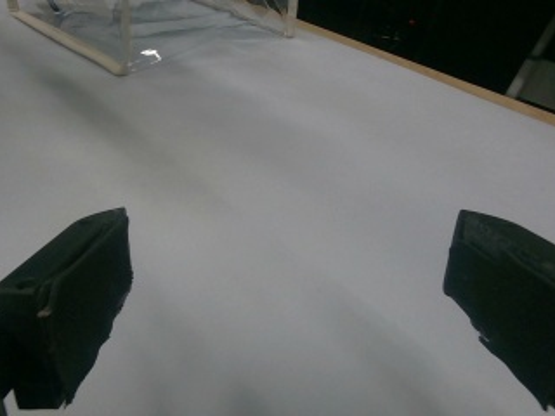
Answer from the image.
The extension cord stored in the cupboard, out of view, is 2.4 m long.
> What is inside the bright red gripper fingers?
The gripper fingers are black rather than red, and there is nothing between them but the bare surface.
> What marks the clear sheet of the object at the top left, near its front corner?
A bright, shiny glint
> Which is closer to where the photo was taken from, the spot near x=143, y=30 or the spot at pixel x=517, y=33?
The spot near x=143, y=30.
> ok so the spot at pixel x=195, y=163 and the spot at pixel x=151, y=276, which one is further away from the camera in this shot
The spot at pixel x=195, y=163.
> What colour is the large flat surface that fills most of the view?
The surface is a pale greyish white.
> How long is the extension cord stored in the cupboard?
The extension cord is 2.4 m long.
